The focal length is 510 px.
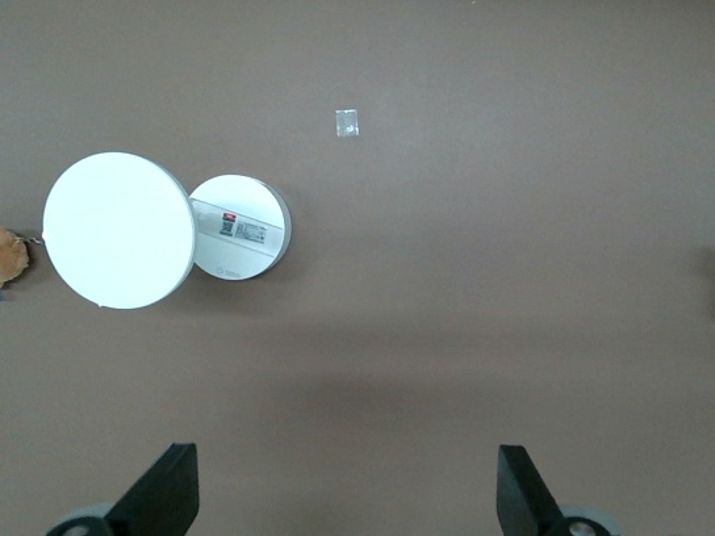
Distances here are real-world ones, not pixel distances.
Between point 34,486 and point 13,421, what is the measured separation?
88 millimetres

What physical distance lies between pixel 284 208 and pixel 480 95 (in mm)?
255

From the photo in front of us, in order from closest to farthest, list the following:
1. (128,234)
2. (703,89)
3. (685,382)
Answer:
(128,234) → (703,89) → (685,382)

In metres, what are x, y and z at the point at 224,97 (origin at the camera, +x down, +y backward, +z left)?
(-0.195, -0.589, 0.153)

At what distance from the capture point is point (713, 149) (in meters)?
0.555

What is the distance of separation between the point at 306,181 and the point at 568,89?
314 mm

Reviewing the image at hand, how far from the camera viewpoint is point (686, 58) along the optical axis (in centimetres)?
54.6

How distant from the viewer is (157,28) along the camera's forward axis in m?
0.585

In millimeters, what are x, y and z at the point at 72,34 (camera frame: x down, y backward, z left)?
(-268, -593, 326)

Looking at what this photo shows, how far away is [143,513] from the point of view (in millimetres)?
119

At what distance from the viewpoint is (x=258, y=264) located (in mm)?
582

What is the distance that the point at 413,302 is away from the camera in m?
0.599

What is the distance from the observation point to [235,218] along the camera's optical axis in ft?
1.900

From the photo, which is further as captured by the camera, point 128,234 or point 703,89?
point 703,89

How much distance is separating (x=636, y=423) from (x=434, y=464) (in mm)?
249

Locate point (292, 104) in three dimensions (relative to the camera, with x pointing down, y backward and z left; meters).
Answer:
(-0.187, -0.584, 0.074)

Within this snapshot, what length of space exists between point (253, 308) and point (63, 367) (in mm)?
249

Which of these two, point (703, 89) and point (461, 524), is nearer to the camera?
point (703, 89)

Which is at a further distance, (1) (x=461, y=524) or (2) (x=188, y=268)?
(1) (x=461, y=524)

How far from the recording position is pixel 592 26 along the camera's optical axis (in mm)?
550

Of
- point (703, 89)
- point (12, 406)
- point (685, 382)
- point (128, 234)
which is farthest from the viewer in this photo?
point (12, 406)

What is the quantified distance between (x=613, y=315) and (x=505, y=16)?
1.197 ft

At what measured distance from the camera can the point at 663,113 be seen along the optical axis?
555mm
